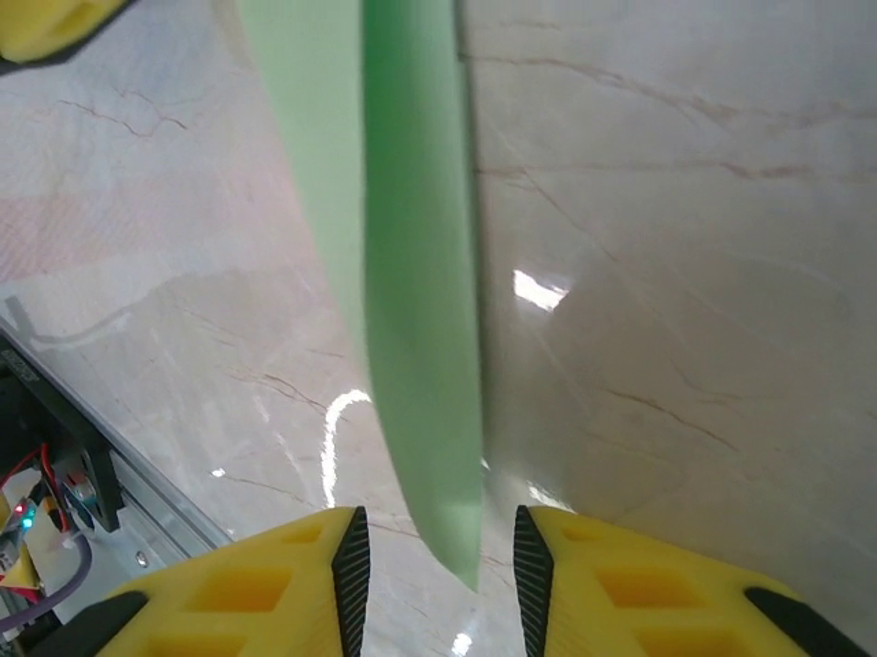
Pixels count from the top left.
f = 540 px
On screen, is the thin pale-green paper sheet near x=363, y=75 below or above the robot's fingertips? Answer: In the camera image, the thin pale-green paper sheet near x=363, y=75 is above the robot's fingertips.
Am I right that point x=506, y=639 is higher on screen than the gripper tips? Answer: No.
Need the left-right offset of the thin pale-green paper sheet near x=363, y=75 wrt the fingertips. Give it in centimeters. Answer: About 1.3 centimeters left.
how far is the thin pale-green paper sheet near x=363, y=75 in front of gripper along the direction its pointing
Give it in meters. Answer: Looks like 0.032 meters.
